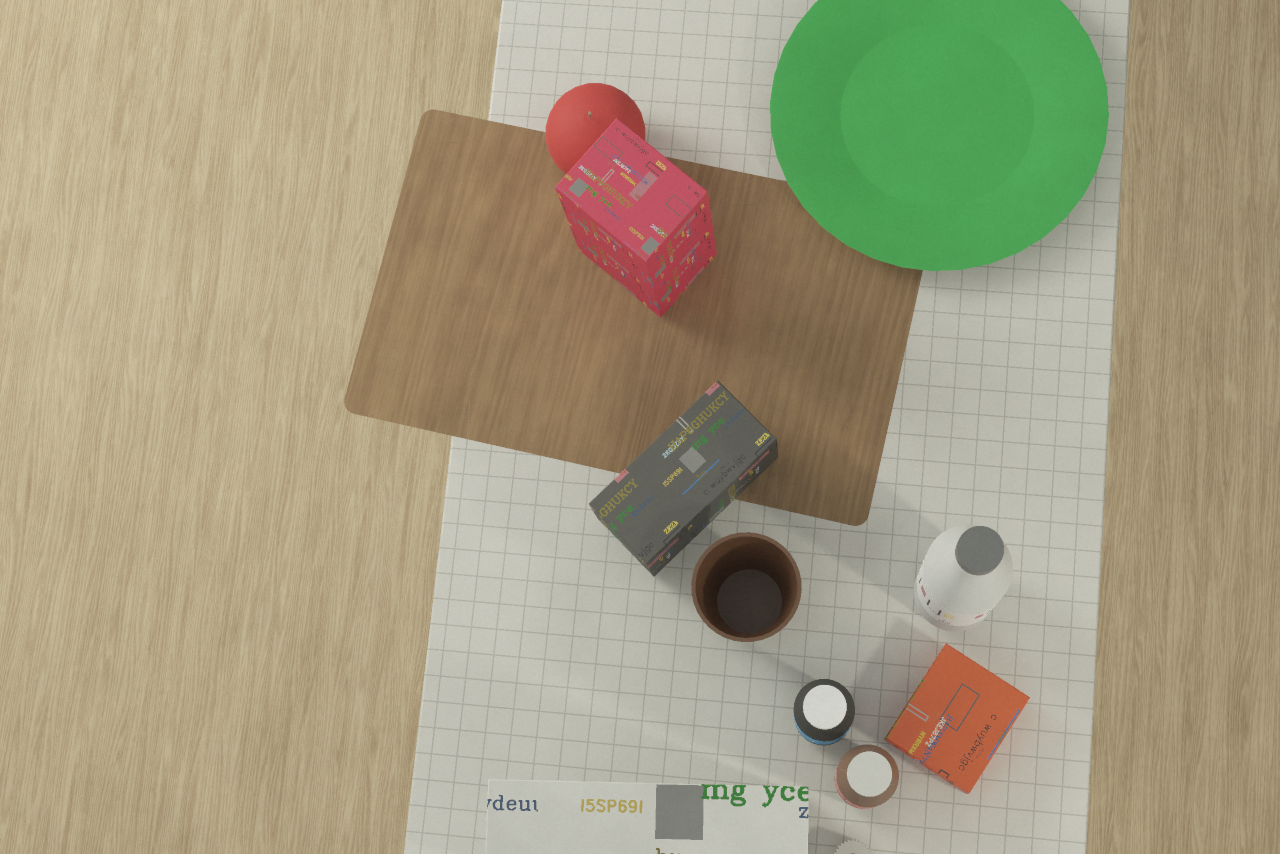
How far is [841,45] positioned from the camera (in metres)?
1.607

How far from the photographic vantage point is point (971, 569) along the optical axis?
129.7cm

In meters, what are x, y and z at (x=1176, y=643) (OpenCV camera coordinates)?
(0.553, 0.223, 2.093)

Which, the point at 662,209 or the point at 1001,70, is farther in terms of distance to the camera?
the point at 1001,70

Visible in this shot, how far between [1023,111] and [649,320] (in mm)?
336

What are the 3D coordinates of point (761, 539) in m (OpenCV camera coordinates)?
(0.087, 0.080, 1.449)

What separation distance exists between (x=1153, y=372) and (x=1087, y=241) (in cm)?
62.0

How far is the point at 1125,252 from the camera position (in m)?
2.179

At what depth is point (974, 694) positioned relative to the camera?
4.856 ft

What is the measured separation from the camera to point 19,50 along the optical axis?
2.326 m

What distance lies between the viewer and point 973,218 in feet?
5.156

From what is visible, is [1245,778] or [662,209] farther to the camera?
[1245,778]

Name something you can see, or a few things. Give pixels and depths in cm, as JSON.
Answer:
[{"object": "bottle", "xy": [823, 711], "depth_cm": 140.5}]

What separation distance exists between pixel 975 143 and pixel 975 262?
0.101m

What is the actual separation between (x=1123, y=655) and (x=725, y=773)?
0.729 metres

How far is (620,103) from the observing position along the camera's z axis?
5.097 ft

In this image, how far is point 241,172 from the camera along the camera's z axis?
7.466ft

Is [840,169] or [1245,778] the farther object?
[1245,778]
